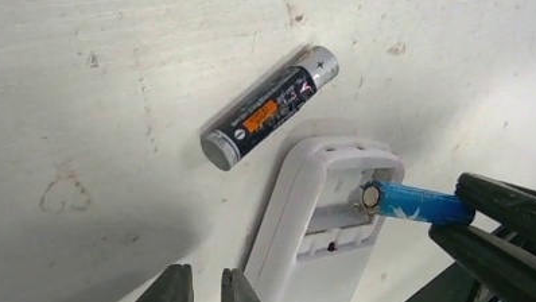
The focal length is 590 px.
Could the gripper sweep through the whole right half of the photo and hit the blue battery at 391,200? yes
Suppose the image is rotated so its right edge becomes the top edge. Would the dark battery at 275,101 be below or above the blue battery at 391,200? below
